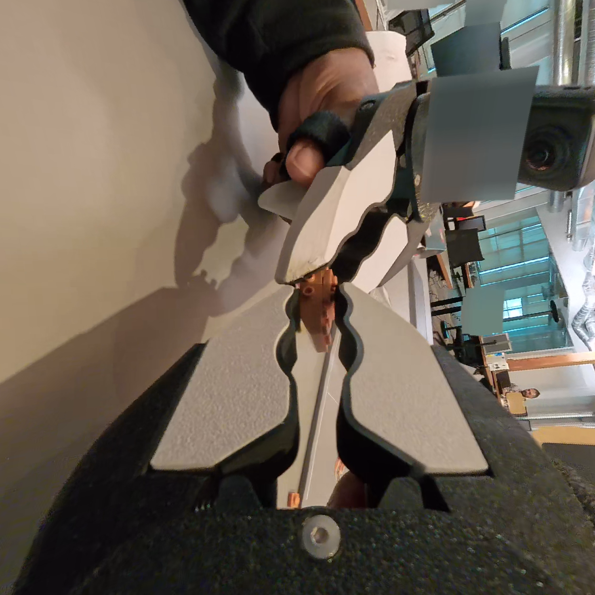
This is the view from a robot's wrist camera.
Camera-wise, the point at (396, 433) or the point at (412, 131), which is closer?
The point at (396, 433)
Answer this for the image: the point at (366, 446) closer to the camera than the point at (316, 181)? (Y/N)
Y
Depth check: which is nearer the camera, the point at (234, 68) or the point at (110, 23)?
The point at (110, 23)
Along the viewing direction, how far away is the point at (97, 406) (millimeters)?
~129 mm
